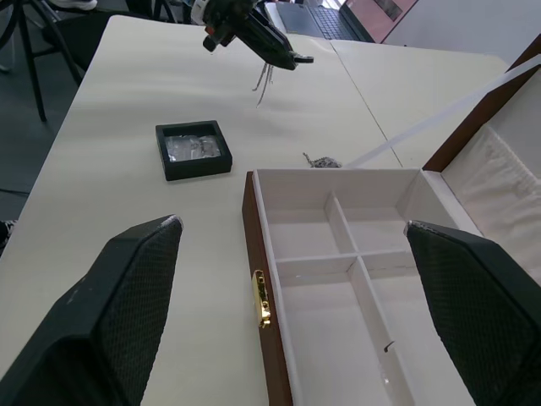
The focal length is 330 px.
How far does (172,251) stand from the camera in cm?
9.5

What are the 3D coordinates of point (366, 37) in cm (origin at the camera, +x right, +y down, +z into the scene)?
(32.4, -54.9, 110.4)

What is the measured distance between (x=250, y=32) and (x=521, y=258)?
0.33m

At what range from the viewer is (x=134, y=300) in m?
0.07

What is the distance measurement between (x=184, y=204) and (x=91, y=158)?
0.11m

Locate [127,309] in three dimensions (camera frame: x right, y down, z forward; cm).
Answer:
(-2.8, 2.1, 6.4)

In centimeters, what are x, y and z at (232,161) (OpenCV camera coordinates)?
(-4.0, -4.2, 34.7)

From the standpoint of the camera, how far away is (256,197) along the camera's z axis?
26.3 centimetres

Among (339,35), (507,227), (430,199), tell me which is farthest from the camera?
(339,35)

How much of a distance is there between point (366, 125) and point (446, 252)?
411 millimetres

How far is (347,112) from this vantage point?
0.48m

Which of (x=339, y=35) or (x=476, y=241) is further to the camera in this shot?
(x=339, y=35)

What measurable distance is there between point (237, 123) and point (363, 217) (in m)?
0.19

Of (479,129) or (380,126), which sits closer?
(479,129)

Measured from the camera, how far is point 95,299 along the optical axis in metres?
0.06

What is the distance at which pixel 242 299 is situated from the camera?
0.26 metres

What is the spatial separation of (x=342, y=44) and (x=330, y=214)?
47.6 centimetres

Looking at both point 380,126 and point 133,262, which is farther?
point 380,126

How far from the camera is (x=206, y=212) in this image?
1.033 ft

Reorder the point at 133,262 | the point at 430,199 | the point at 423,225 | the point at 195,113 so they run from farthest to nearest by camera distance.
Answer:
the point at 195,113, the point at 430,199, the point at 423,225, the point at 133,262

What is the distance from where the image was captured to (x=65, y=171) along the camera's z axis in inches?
12.68

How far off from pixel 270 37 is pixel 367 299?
0.929 ft

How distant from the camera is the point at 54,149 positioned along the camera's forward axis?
340 mm
